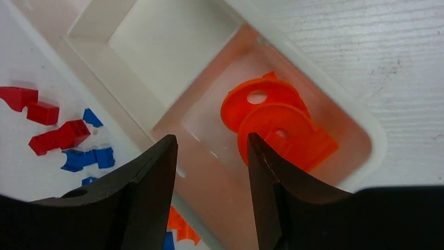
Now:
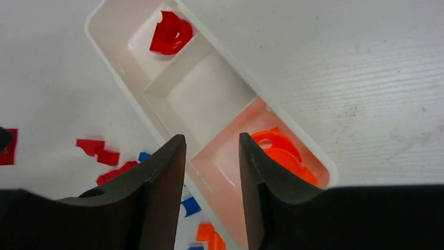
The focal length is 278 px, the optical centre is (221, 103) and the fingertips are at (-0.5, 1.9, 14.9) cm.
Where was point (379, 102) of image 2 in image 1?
[436, 54]
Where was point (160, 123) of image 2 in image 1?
[100, 84]
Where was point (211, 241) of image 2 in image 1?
[181, 229]
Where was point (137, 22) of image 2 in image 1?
out of view
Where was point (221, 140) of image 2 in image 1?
[194, 95]
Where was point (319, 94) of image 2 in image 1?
[346, 38]
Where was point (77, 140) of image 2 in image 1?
out of view
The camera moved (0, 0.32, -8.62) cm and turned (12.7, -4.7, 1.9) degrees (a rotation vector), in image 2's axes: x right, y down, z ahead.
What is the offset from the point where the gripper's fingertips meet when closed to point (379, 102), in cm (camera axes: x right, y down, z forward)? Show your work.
In image 1: (436, 54)
Lens distortion: small
Without the rotation = (436, 54) rotated by (-12.7, 4.7, -1.9) degrees = (470, 107)
Disparity in x = 470 - 379 = 91 px
Pixels from centre = 470 - 221 = 249 px
Depth = (focal length * move right - pixels from centre * move ahead) / disparity = (278 * 0 - 249 * (-8.62)) / 91 = (0 - (-2146.38)) / 91 = 2146.38 / 91 = 23.6 cm
Right of the camera = (x - centre x) * depth / focal length = (379 - 221) * 23.6 / 278 = 13.4 cm
Down from the camera = (y - centre y) * depth / focal length = (102 - 103) * 23.6 / 278 = -0.1 cm
From the fingertips = (right, down, depth) - fingertips = (13.4, -0.1, 23.6) - (-0.5, 1.9, 14.9) = (13.9, -2.0, 8.7) cm
Between the fingers? no
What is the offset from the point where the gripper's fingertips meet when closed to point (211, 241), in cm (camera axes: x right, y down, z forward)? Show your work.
In image 1: (181, 229)
Lens distortion: small
Without the rotation = (181, 229) rotated by (-12.7, 4.7, -1.9) degrees = (206, 313)
Disparity in y = 313 - 241 = 72 px
Pixels from centre = 313 - 103 = 210 px
Depth = (focal length * move down - pixels from centre * move ahead) / disparity = (278 * 0.32 - 210 * (-8.62)) / 72 = (88.96 - (-1810.2)) / 72 = 1899.16 / 72 = 26.4 cm
Right of the camera = (x - centre x) * depth / focal length = (211 - 221) * 26.4 / 278 = -0.9 cm
Down from the camera = (y - centre y) * depth / focal length = (241 - 103) * 26.4 / 278 = 13.1 cm
From the fingertips = (right, down, depth) - fingertips = (-0.9, 13.1, 26.4) - (-0.5, 1.9, 14.9) = (-0.4, 11.2, 11.5) cm
Between the fingers? no
